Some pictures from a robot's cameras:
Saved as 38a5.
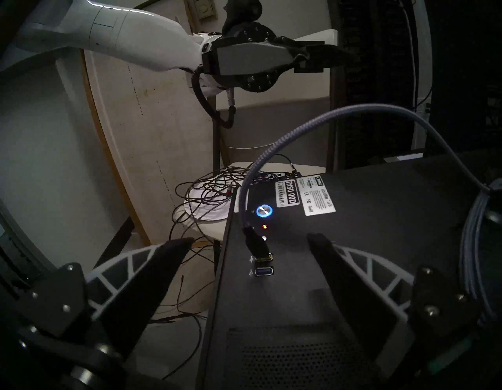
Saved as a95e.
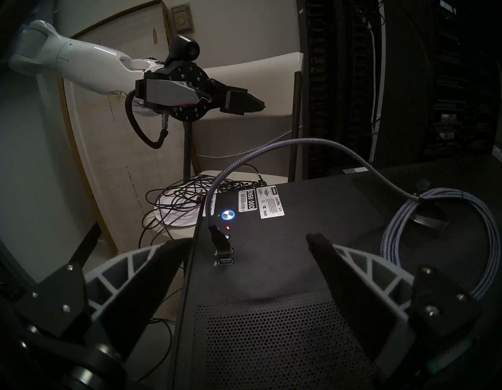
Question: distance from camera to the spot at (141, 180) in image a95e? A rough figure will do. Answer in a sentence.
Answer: Its depth is about 93cm.

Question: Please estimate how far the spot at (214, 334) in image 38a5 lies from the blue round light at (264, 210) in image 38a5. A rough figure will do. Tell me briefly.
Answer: About 13cm.

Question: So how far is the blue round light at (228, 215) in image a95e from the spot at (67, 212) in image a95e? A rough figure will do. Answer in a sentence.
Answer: It comes to 130cm.

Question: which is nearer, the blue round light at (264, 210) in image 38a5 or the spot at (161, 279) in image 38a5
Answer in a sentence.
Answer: The spot at (161, 279) in image 38a5 is in front.

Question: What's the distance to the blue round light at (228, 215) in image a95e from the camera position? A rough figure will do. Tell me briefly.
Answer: Looks like 25cm.

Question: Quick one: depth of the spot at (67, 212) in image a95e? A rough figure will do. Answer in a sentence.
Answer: It's roughly 98cm from the lens.

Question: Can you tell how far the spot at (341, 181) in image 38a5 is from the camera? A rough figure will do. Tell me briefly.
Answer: Close to 22cm.

